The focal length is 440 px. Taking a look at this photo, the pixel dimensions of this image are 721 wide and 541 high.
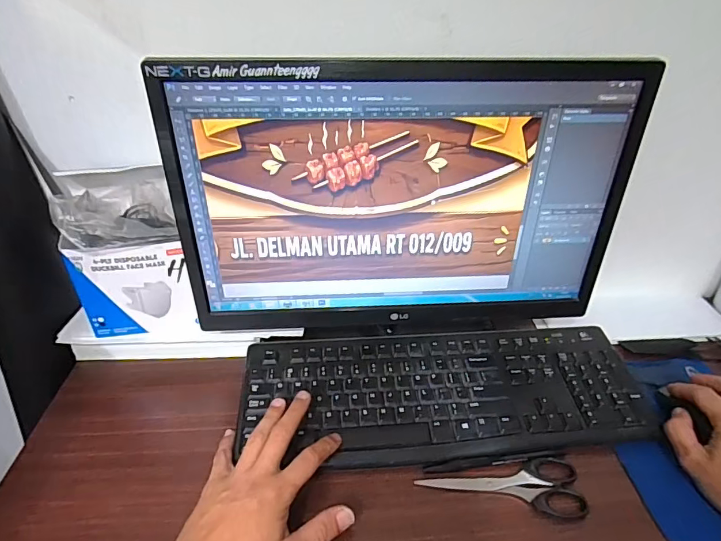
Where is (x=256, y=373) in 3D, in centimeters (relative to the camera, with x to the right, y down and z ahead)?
(-11.7, 11.6, 49.6)

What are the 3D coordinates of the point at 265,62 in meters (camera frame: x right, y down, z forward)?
(-0.076, -0.166, 0.350)

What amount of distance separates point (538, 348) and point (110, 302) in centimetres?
49.9

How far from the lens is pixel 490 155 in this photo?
0.41m

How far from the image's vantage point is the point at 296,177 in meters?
0.40

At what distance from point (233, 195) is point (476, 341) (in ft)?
1.08

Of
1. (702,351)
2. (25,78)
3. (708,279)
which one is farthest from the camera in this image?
(708,279)

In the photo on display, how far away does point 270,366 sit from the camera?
19.80 inches

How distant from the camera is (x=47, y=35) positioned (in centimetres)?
42.6

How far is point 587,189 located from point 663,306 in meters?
0.39

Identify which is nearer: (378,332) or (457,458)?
(457,458)

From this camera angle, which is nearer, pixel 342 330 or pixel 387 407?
pixel 387 407

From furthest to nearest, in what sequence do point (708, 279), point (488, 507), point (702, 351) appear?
point (708, 279)
point (702, 351)
point (488, 507)

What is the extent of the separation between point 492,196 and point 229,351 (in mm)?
348

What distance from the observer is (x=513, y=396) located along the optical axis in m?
0.48

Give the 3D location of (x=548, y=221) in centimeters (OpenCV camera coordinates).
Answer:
(19.2, -5.0, 44.5)

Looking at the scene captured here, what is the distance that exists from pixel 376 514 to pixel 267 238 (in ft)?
0.91

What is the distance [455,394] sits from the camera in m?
0.48

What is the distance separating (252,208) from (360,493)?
0.944 feet

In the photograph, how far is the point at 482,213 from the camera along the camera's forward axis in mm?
439

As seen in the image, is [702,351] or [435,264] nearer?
[435,264]

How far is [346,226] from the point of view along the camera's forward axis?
43.6 centimetres

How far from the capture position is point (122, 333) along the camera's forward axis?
1.692ft
